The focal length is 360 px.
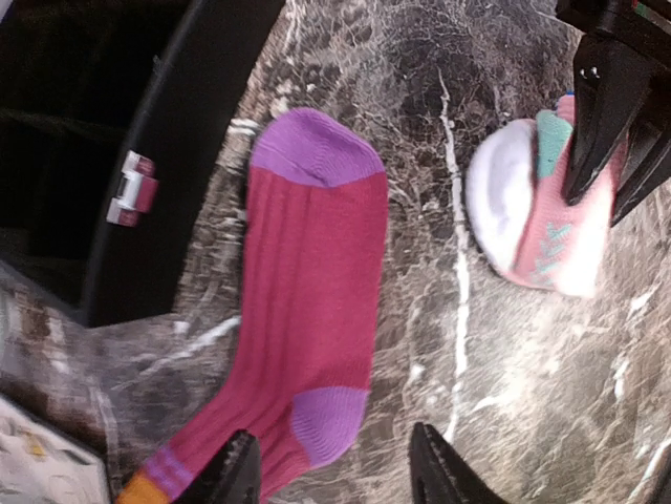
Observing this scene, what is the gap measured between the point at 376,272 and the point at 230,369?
0.101 metres

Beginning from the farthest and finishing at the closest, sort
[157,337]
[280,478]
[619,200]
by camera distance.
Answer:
[157,337] → [280,478] → [619,200]

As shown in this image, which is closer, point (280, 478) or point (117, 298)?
point (117, 298)

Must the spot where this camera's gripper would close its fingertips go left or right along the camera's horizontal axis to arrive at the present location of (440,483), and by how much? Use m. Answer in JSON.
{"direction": "right", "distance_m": 0.021}

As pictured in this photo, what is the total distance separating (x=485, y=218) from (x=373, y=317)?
0.078 meters

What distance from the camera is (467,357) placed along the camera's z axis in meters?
0.179

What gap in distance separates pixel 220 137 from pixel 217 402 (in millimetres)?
156

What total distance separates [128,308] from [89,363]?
106 millimetres

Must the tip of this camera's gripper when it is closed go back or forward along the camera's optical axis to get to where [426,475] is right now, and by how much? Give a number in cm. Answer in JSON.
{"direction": "back", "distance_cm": 1.9}

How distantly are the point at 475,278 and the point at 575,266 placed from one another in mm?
55

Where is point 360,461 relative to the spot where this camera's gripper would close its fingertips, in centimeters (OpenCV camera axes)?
(1.7, 6.6, 9.2)

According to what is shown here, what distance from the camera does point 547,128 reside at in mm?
156

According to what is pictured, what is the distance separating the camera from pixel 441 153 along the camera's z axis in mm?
188

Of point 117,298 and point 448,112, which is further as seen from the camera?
point 448,112

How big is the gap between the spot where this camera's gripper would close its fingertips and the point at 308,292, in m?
0.101

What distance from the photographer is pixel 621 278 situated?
0.167 metres

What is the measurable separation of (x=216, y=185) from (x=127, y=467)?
0.703 feet

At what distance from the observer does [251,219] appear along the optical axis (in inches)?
7.35

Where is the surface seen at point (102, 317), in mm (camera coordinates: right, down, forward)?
(-101, 29, 140)

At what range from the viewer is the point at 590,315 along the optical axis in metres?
0.169

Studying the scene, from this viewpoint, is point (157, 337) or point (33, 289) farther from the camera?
point (157, 337)

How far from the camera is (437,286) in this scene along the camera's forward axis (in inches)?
7.25

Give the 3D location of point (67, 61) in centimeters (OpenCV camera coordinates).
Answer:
(-18.0, -13.3, 18.1)

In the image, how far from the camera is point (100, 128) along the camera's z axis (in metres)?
0.180

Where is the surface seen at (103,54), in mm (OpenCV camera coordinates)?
(-146, -130, 179)

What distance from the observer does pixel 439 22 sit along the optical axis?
0.191 m

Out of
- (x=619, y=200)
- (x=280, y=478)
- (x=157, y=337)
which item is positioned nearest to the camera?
(x=619, y=200)
